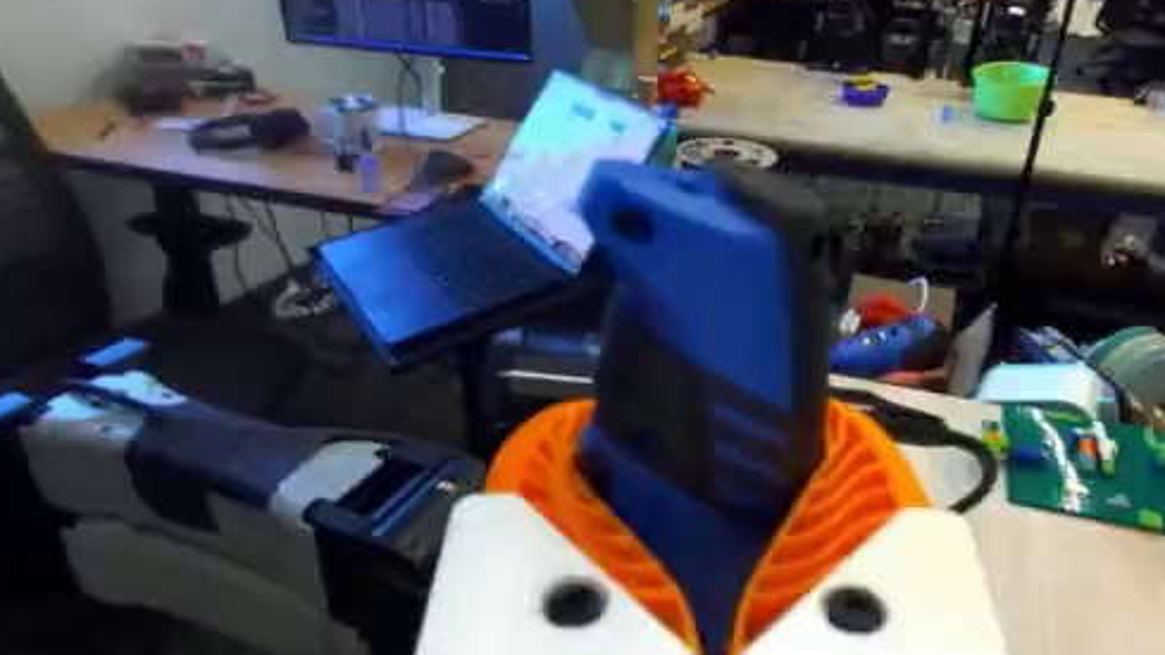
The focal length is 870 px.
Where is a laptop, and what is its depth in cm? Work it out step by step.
Location: (434, 270)
Edges: (362, 324), (649, 112)
Size in the image = sqrt((649 - 362)**2 + (324 - 112)**2) = 357 px
Physical size ~ 43.5 cm
Depth = focal length * physical size / size in the image = 870 * 43.5 / 357 = 106.0 cm
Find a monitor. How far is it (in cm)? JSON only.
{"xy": [420, 1], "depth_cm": 188.8}
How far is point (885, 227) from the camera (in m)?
3.572
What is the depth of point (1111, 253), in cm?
288.2
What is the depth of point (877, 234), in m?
3.588
